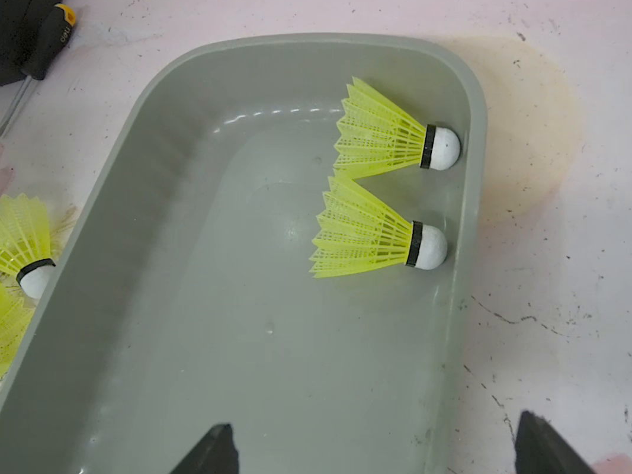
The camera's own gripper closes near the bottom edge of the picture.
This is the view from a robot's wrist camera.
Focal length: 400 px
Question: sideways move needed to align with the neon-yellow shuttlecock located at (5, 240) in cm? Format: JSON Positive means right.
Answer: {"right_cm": -30.3}

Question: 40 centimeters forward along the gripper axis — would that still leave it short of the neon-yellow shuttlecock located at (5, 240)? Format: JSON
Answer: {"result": false}

